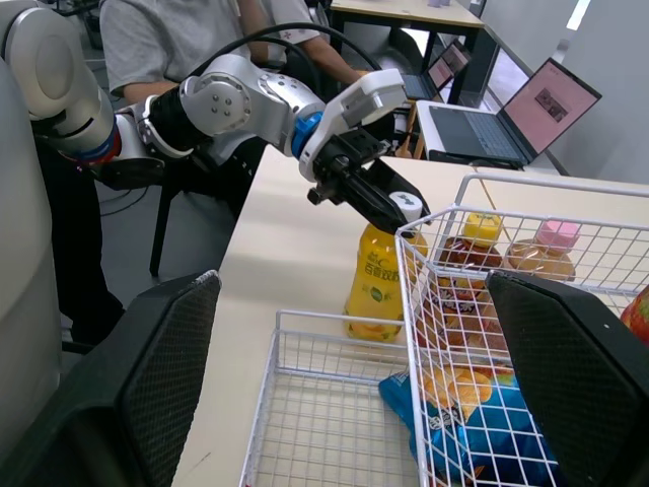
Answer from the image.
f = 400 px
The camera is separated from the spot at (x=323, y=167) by 0.338 metres.
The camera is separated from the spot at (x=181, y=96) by 0.381 metres.
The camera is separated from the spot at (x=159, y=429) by 0.067 metres.
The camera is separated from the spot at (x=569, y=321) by 0.071 metres.
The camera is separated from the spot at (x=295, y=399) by 0.352 metres.
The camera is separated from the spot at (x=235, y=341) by 0.391 metres.
